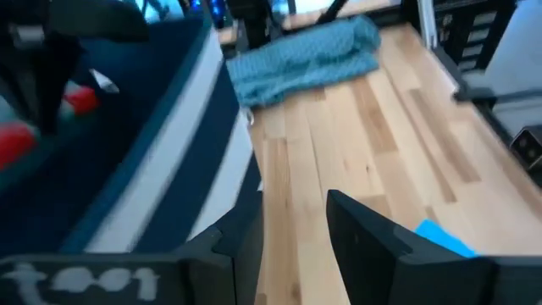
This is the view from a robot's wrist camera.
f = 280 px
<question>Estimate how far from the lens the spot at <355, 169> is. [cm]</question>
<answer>It's roughly 43.4 centimeters from the lens.</answer>
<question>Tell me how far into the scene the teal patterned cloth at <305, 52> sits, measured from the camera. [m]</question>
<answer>0.594 meters or so.</answer>
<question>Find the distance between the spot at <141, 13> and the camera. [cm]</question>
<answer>21.0 centimeters.</answer>
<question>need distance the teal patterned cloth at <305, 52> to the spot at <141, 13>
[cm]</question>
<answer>I get 43.7 centimeters.</answer>
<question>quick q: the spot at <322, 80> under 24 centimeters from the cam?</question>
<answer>No</answer>
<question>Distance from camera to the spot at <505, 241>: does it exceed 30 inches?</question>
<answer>No</answer>
